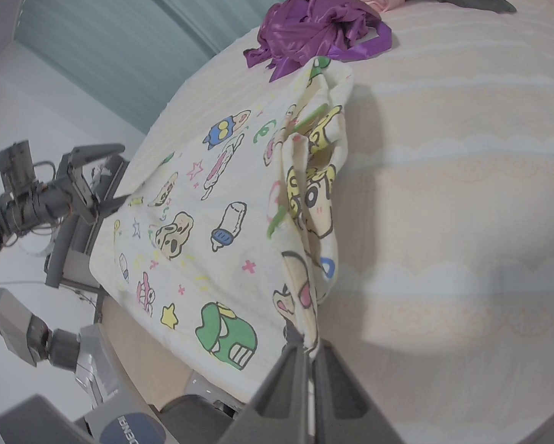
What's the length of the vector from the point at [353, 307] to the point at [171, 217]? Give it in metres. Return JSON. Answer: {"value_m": 0.17}
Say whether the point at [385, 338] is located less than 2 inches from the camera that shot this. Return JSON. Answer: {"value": false}
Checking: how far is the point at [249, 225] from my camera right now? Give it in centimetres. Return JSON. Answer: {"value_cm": 12}
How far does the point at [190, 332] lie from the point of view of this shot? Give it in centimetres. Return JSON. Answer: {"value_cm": 12}
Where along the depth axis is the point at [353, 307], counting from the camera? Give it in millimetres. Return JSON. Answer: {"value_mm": 87}
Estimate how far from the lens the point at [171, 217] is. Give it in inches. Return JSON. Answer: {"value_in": 7}
